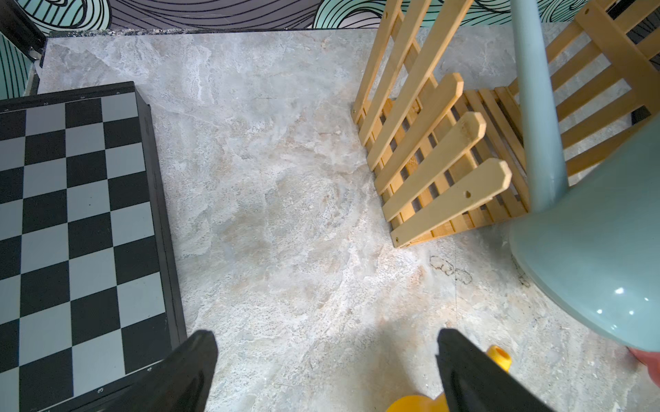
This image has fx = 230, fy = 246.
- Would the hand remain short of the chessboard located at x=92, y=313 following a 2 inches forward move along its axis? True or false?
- True
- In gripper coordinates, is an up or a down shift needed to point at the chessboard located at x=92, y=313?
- Down
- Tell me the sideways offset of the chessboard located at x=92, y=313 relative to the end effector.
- Left 8.0 inches
